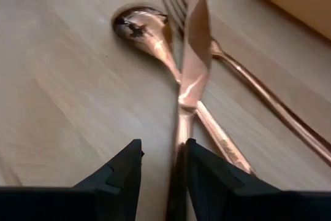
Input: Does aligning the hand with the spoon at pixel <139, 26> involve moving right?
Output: No
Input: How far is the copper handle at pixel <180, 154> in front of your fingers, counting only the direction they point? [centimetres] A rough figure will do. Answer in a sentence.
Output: The approach-axis offset between the TCP and the copper handle at pixel <180, 154> is 1 centimeter.
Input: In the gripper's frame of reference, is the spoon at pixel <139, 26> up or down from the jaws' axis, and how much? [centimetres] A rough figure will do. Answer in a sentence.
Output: Aligning the fingers with the spoon at pixel <139, 26>, as seen in the wrist camera, takes a vertical move of 6 centimeters up.
